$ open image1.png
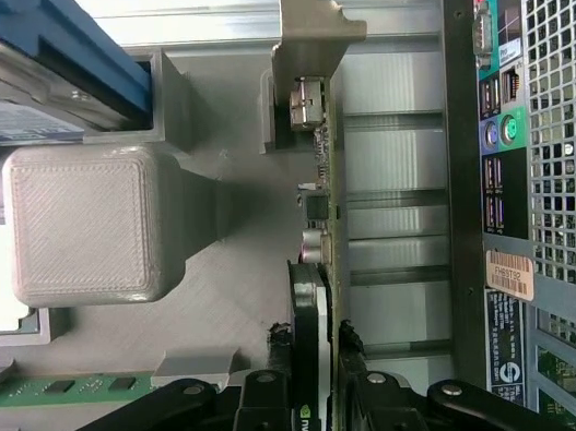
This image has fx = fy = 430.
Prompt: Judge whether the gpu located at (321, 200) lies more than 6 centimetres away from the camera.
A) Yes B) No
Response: A)

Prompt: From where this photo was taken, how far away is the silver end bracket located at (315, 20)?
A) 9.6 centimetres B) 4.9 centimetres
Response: A)

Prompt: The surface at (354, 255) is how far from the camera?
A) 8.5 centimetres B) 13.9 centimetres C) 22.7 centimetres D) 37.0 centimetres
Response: C)

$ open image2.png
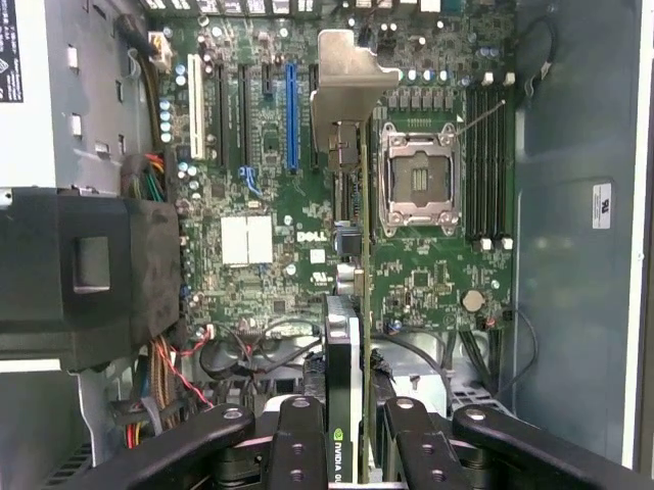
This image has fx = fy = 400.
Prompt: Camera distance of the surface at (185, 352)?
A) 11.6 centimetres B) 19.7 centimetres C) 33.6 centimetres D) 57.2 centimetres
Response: C)

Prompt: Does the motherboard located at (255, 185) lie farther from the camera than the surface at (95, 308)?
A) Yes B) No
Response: A)

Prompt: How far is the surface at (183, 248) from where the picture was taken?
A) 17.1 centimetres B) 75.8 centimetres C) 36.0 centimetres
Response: C)

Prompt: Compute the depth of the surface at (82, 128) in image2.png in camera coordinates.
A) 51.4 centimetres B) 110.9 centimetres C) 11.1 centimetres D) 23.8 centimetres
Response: D)

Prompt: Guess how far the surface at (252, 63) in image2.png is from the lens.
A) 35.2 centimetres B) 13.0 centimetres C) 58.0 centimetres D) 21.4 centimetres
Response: A)

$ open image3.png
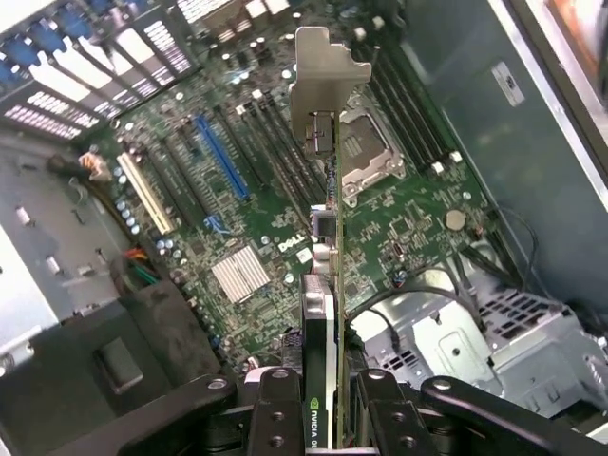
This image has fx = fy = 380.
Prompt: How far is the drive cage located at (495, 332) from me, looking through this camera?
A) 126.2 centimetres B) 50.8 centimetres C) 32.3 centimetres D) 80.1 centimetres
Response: C)

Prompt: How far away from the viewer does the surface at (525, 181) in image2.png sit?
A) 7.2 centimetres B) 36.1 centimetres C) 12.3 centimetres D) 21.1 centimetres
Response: B)

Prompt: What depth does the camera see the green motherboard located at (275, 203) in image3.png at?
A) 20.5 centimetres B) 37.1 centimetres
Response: B)

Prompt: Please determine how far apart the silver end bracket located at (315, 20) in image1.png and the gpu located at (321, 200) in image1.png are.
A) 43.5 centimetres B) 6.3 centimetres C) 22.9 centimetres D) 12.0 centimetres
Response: B)

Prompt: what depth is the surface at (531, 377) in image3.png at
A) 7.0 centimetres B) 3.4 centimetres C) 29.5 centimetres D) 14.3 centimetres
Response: C)

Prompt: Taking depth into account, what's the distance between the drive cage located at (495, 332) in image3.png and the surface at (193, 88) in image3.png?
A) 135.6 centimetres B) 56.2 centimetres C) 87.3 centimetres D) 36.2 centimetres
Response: D)

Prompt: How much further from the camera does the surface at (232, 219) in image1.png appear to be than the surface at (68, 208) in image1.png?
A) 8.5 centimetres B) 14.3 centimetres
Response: B)

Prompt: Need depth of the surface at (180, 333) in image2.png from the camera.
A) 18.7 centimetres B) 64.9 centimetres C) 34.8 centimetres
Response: C)

